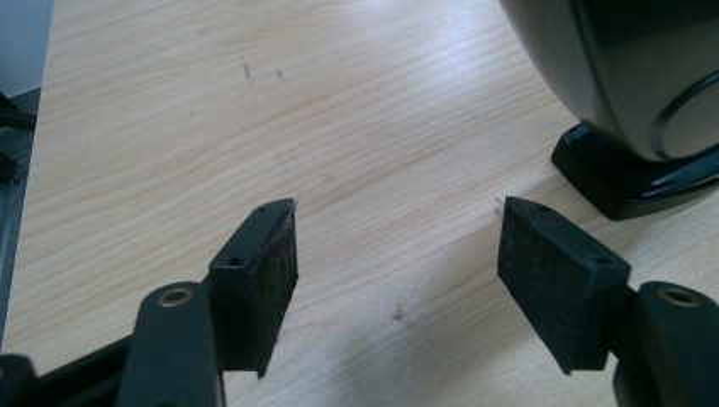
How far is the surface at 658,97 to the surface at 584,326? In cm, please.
Approximately 6.5 cm
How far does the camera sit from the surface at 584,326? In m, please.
Approximately 0.073 m
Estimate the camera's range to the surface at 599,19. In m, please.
Approximately 0.069 m
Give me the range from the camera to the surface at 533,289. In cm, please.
Approximately 9.0 cm
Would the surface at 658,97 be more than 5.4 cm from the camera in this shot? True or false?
True
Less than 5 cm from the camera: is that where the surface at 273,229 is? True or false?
False
